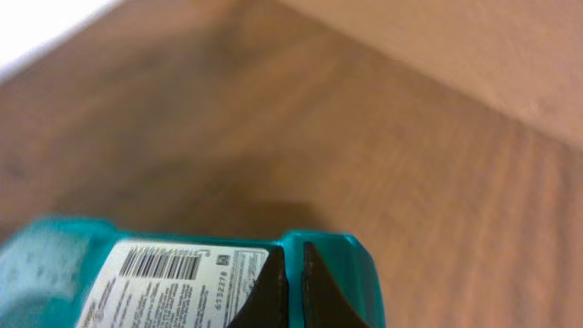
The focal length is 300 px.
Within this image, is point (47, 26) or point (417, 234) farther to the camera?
point (47, 26)

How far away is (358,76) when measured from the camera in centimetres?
18.3

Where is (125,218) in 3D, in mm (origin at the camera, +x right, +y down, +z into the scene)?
(-77, 26, 138)

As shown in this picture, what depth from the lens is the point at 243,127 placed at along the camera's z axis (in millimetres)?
162

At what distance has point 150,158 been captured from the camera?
150 mm

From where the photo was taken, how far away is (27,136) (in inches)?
5.92

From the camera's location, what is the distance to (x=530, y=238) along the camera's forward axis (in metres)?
0.146

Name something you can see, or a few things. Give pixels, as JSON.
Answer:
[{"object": "teal bottle", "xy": [182, 272]}]

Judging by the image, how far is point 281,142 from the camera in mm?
160

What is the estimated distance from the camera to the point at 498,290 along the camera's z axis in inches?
5.22

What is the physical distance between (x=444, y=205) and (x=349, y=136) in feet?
0.200

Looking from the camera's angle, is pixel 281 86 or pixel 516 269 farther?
pixel 281 86

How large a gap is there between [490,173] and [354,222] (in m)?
0.084

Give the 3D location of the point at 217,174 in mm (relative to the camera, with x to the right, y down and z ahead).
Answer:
(-36, 6, 150)

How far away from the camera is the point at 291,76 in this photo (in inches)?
7.08

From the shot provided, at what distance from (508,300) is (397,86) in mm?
125

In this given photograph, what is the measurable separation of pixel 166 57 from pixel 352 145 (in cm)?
12.3

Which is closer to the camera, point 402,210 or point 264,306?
point 264,306
